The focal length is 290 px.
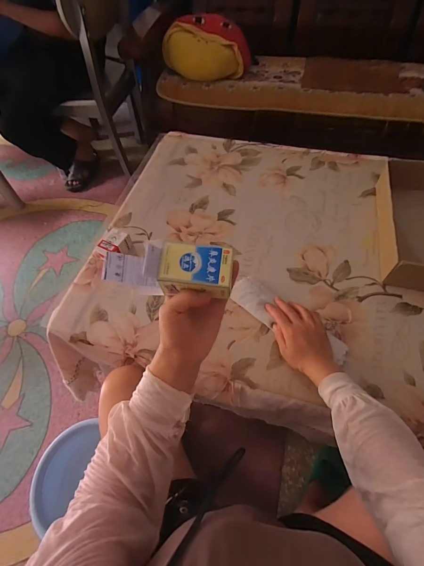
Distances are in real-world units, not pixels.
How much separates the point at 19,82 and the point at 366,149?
138.6cm

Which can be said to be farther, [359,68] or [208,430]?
[359,68]

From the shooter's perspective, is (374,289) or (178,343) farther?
(374,289)

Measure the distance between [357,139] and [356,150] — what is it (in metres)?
0.04

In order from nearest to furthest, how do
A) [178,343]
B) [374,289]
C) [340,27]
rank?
[178,343] < [374,289] < [340,27]

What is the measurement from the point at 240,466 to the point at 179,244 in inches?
31.65

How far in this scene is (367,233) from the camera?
701 mm

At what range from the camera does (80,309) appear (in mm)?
633

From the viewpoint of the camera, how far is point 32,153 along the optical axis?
1.26 meters

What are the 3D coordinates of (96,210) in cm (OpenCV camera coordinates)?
(-58.1, -36.6, 146.9)

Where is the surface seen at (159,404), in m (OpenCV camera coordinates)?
(-0.060, 0.140, 0.338)

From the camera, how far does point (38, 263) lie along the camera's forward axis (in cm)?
130.3

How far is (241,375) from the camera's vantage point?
546 millimetres

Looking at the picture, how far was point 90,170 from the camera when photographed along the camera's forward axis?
1567mm

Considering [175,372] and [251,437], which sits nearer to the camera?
[175,372]

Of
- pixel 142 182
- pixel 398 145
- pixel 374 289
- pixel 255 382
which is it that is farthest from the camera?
pixel 398 145

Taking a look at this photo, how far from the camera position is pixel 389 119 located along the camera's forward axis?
1.15m

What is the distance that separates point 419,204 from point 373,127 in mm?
648

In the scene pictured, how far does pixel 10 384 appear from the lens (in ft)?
3.42

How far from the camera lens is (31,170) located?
1663 mm

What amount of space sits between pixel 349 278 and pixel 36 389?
1.06m

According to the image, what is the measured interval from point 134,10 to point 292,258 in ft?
4.99

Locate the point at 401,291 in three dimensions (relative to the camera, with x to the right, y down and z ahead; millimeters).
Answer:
(396, 18, 610)
